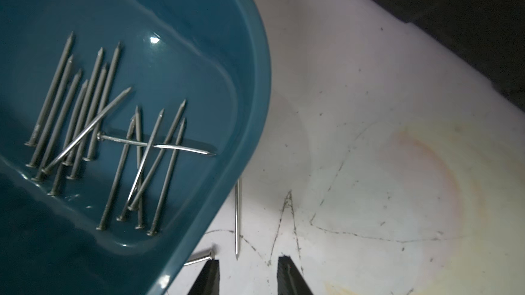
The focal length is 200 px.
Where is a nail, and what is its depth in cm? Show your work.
Pixel: (30, 143)
Endpoints: (29, 146), (73, 37)
Size in pixels = sqrt((73 - 29)^2 + (146 - 37)^2) = 118 px
Actual size ≈ 7.2 cm
Depth = focal length * actual size / size in pixels = 200 * 7.2 / 118 = 12.2 cm
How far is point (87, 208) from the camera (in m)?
0.135
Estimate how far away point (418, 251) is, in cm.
13.5
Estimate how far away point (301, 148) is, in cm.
13.4
